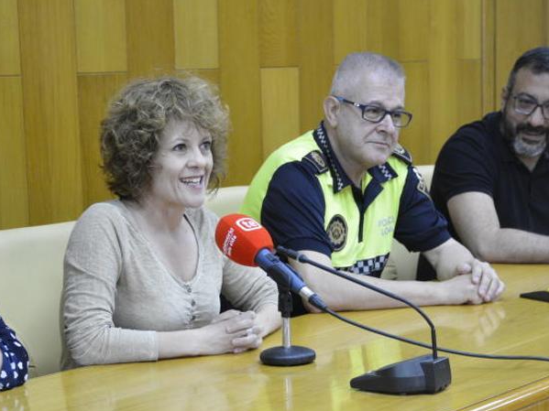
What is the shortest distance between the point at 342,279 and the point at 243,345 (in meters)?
0.50

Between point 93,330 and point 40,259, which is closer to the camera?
point 93,330

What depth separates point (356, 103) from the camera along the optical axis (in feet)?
9.88

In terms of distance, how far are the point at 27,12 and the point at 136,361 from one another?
1.46 m

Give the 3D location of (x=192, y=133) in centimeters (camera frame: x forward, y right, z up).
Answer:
(248, -19, 17)

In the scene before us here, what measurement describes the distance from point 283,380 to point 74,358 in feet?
1.59

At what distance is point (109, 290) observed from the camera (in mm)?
2318

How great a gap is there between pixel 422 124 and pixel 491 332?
2.51 m

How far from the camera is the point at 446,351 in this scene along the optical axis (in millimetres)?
2227

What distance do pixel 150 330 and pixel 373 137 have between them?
94cm

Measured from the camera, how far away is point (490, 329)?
2.48 metres

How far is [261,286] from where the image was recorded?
2.62 metres

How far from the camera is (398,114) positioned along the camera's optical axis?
3040mm

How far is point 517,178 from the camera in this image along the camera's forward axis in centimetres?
357

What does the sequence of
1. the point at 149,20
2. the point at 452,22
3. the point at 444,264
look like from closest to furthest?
1. the point at 444,264
2. the point at 149,20
3. the point at 452,22

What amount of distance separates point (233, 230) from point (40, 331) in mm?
916

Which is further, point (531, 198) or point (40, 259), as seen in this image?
point (531, 198)

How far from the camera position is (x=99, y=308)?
2.28m

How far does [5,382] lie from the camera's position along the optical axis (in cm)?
205

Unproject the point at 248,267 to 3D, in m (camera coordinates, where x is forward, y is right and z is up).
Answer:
(2.61, -0.06, -0.15)

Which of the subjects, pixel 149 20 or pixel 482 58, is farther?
pixel 482 58

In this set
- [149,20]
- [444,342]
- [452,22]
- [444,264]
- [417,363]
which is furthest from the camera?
[452,22]

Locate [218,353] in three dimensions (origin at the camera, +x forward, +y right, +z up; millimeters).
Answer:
(2287, -121, -322)
